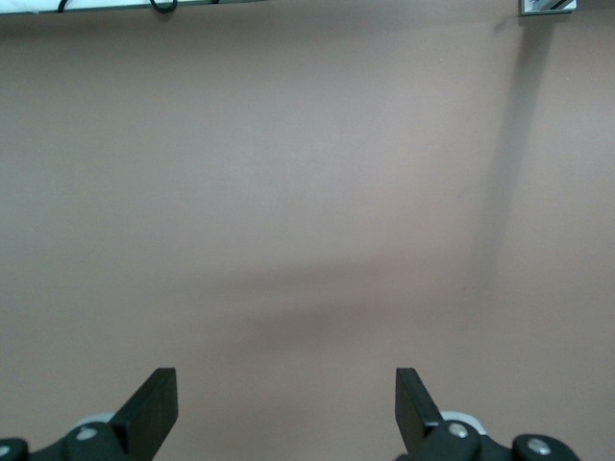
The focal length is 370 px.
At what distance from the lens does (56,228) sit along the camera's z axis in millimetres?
568

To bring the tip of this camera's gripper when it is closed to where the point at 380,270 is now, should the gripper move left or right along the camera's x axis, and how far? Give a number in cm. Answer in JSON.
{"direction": "right", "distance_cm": 12.1}

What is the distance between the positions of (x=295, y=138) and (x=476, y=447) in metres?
0.513

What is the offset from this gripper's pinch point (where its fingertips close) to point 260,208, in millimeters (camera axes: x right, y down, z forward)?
(-66, -102, 411)

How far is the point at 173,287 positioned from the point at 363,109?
1.327 ft

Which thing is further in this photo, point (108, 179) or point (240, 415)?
point (240, 415)

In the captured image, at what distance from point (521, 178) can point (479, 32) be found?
9.10 inches

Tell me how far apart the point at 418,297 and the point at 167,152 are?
17.78 inches

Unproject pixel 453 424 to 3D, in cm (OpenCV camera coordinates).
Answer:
(4.1, 5.4, 10.6)

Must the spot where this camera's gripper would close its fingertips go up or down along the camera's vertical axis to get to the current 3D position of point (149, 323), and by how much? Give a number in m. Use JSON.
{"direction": "down", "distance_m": 0.079}

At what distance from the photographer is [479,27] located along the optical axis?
554 mm

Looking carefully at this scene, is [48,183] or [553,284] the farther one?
[553,284]

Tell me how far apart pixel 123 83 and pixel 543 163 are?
0.654 meters

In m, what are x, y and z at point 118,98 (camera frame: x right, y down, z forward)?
(-0.285, -0.202, 0.548)

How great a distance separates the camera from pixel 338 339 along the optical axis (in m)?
0.603

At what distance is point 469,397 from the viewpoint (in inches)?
24.45

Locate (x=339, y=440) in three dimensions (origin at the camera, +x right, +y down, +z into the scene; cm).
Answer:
(4.9, 34.6, 62.1)

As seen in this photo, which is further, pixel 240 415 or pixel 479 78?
pixel 240 415

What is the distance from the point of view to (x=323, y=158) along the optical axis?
1.870 ft

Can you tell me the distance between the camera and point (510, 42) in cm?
55.8

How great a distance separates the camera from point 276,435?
0.616 meters

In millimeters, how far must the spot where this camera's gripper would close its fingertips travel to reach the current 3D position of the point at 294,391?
486

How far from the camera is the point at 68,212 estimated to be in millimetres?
566

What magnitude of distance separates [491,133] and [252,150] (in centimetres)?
37.0

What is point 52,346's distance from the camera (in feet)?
1.924
